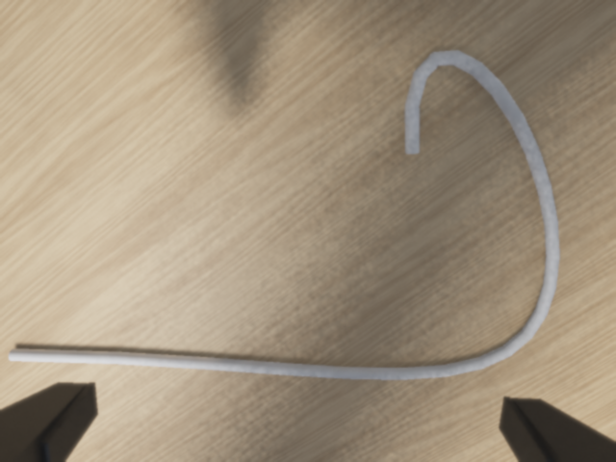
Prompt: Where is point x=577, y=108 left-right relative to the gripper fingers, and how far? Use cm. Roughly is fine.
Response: right: 11

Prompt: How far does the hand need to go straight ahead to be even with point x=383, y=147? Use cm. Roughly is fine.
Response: 9

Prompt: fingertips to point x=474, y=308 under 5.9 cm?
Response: no

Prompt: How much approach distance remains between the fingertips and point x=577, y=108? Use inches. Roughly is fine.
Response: 4

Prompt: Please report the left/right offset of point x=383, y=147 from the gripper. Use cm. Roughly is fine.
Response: right: 3

